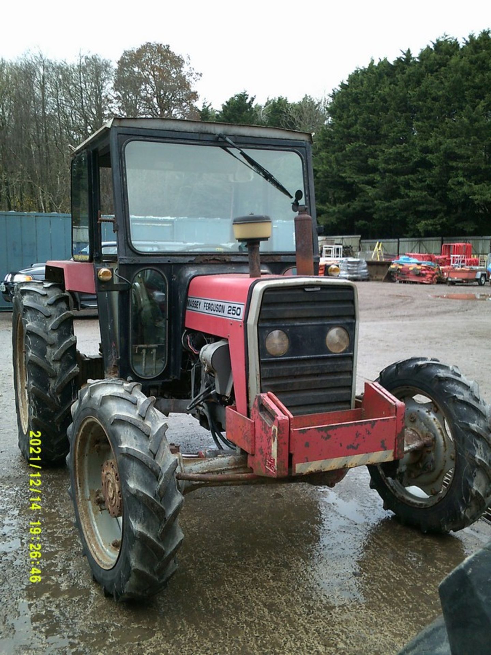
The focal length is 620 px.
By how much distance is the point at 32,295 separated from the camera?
4.68 meters

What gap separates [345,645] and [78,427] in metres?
1.70

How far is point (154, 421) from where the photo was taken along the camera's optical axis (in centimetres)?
298

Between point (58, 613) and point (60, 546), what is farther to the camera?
point (60, 546)

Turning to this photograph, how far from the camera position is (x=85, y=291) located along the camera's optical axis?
194 inches

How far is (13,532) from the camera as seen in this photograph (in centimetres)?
384

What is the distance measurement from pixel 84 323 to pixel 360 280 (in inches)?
664

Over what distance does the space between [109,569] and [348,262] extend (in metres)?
25.5

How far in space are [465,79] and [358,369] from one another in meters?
31.7

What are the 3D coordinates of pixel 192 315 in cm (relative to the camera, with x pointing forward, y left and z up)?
(398, 34, 8)

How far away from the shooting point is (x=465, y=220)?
34.7 metres

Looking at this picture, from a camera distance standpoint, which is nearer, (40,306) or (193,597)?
(193,597)

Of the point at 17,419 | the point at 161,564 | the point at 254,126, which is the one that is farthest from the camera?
the point at 17,419

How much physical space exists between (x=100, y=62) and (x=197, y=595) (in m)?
25.9

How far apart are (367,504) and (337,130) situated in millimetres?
39297

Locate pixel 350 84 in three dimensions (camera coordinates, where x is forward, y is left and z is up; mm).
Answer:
(42062, -7120, 16552)

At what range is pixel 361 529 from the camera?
12.8 ft

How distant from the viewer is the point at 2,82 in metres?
24.3

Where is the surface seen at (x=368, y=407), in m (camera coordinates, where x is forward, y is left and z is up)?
(3.44, -0.69, -0.44)

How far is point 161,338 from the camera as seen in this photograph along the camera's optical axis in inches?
164

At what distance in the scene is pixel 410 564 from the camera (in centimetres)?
345

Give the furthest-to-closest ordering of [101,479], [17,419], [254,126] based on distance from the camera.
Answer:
1. [17,419]
2. [254,126]
3. [101,479]
